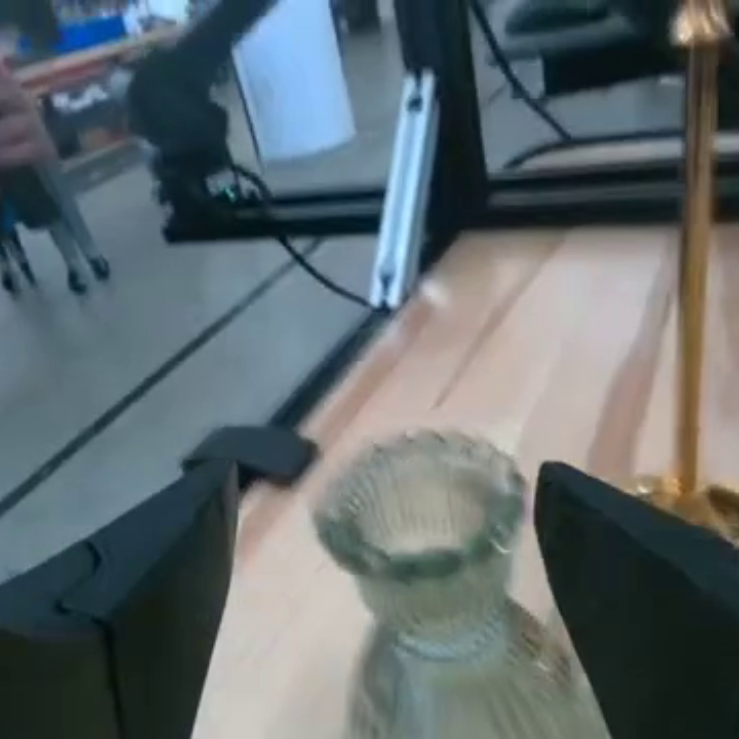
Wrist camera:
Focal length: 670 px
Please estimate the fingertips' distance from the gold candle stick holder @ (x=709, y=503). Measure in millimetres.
127
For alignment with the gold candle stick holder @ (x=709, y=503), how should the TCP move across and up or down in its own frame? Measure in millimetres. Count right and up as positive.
97, -45
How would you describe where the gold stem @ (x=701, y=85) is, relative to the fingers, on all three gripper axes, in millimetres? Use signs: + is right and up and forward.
63, 63, 47
